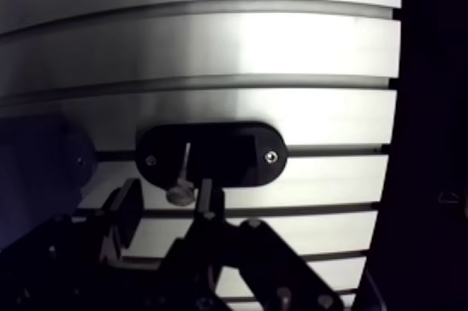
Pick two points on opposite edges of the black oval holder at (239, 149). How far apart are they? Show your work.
Real size ≈ 10.2 cm
Edges: (136, 157), (287, 153)
Apparent size = √((287 − 136)² + (157 − 153)²) = 151 px
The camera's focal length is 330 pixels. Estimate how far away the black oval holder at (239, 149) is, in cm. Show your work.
Distance = focal length × real size / apparent size = 330 × 10.2 / 151 = 22.3 cm
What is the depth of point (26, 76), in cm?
20.5
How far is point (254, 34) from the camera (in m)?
0.196
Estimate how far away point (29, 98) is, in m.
0.217
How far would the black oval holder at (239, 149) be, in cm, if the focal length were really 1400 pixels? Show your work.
Distance = focal length × real size / apparent size = 1400 × 10.2 / 151 = 94.6 cm
